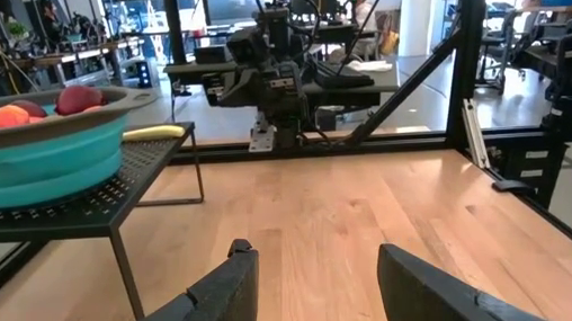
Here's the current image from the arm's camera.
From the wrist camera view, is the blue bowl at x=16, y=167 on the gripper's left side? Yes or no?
yes

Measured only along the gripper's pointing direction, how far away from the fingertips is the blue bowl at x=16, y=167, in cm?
about 17.6 centimetres

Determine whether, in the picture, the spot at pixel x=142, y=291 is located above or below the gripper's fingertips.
below

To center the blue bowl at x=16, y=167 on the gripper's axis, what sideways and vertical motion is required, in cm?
left 22.0 centimetres, down 2.2 centimetres

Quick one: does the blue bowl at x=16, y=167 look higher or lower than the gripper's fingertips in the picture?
higher

